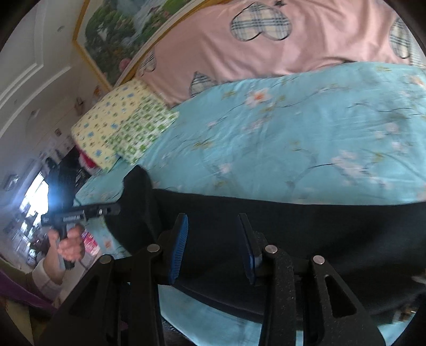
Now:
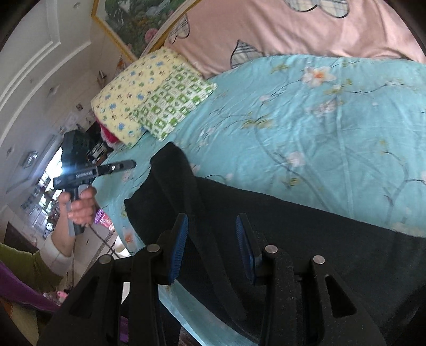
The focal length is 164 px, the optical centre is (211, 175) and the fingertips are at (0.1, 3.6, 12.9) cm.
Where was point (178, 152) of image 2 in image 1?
[144, 173]
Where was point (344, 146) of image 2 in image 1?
[261, 152]
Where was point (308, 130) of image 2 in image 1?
[238, 145]
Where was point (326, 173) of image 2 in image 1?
[243, 174]
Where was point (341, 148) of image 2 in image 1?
[259, 155]
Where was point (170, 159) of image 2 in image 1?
[138, 178]
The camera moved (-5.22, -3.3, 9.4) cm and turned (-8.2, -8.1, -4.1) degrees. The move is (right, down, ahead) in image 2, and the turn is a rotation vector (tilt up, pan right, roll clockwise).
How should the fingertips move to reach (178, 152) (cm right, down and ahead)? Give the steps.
Same point in image 1: (144, 173)
Lens distortion: small
With the camera's turn undone = (144, 173) rotated by (8.2, 8.1, 4.1) degrees = (170, 146)
Disparity in x = 170 - 178 = -8 px, too small to triangulate
Depth by eye ≈ 35.9 cm
Right of the camera = (x - centre x) × depth / focal length = (178 - 211) × 35.9 / 164 = -7.2 cm
Down from the camera = (y - centre y) × depth / focal length = (152 - 175) × 35.9 / 164 = -5.0 cm
Offset = (right, down, depth) - fingertips = (-7.2, -5.0, 35.9) - (0.1, 3.6, 12.9) = (-7.3, -8.6, 23.0) cm
Between the fingers? no
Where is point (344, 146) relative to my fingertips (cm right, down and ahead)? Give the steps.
Same point in image 1: (261, 152)
Lens distortion: too large to triangulate
Depth by eye ≈ 17.4 cm
Right of the camera ≈ 18.9 cm
Down from the camera ≈ -4.1 cm
Offset = (right, down, depth) - fingertips = (18.9, -4.1, 17.4) - (0.1, 3.6, 12.9) = (18.8, -7.7, 4.5) cm
Between the fingers? no
